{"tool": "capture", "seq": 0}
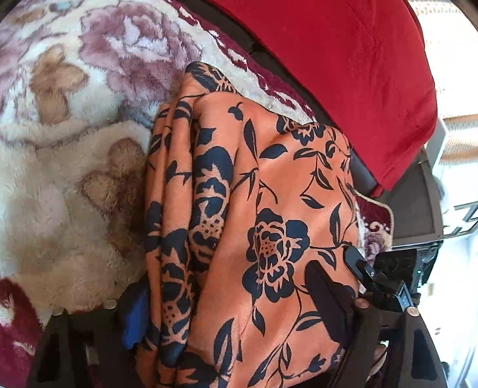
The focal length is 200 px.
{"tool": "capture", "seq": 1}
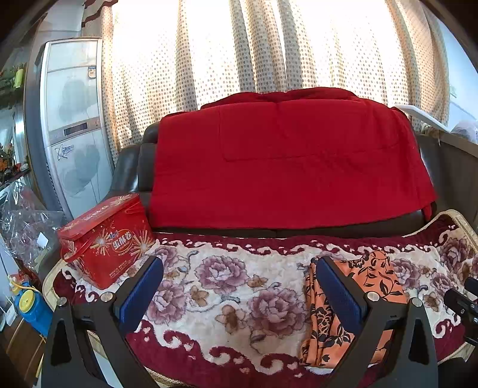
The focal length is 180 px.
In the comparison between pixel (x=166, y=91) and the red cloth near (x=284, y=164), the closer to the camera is the red cloth near (x=284, y=164).
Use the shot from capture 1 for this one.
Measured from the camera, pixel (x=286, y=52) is 664mm away.
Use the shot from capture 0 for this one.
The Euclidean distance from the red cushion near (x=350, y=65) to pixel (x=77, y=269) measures 551mm.
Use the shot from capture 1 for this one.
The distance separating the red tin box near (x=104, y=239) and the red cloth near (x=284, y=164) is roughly 654mm.
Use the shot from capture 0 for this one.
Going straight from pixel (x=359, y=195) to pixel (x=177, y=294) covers 755mm.
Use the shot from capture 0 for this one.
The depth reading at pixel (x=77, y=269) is 75mm.
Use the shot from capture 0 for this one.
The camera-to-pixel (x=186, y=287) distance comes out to 85mm.
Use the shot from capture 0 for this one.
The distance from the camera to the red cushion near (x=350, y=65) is 341mm.
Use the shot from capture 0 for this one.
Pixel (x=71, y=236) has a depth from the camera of 76mm.
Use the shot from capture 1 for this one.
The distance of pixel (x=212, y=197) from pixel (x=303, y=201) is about 333mm.
